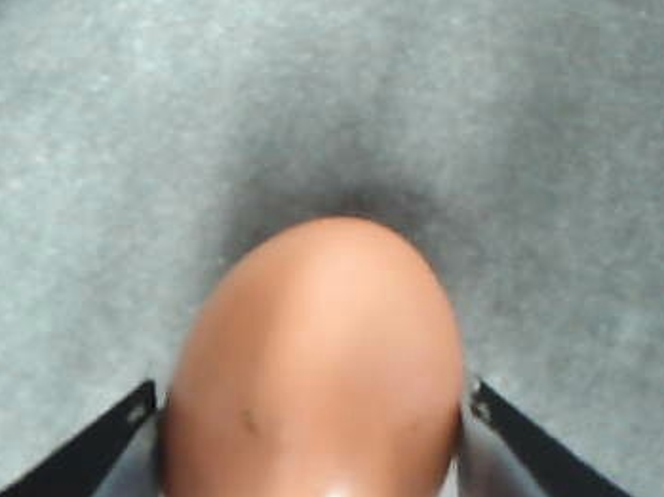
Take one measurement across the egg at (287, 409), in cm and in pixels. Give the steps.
True size ≈ 3.9 cm
Edges: (175, 372), (447, 463)
Size in pixels = √((447 − 175)² + (463 − 372)²) = 287 px
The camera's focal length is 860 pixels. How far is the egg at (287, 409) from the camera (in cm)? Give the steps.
Distance = focal length × true size ÷ size in pixels = 860 × 3.9 ÷ 287 = 11.7 cm
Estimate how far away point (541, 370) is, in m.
0.149
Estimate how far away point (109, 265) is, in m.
0.152
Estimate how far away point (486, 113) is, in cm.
14.9
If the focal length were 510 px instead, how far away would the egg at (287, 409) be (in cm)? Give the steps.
Distance = focal length × true size ÷ size in pixels = 510 × 3.9 ÷ 287 = 6.9 cm
